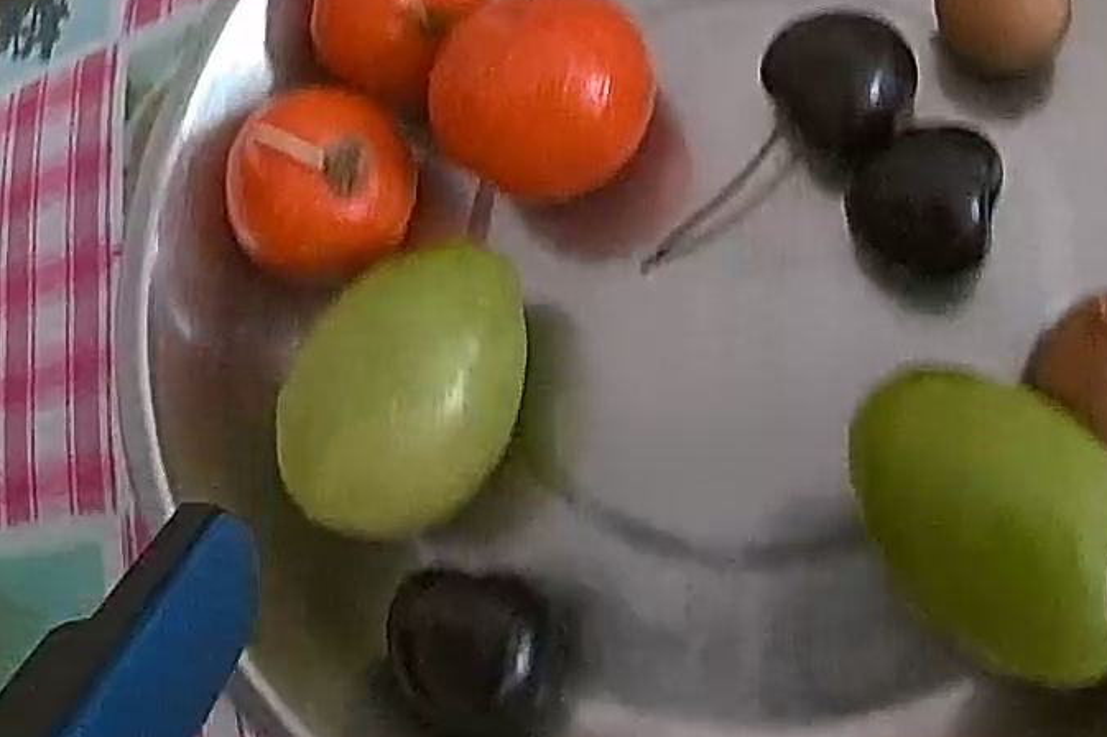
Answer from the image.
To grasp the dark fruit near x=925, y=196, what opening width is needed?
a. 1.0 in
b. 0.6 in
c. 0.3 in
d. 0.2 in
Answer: a.
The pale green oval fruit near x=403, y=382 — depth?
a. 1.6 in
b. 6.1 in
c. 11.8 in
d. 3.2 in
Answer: b.
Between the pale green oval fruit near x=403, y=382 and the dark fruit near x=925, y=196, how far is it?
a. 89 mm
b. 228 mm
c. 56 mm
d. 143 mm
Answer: a.
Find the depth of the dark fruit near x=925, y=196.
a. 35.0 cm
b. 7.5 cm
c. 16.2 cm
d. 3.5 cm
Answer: c.
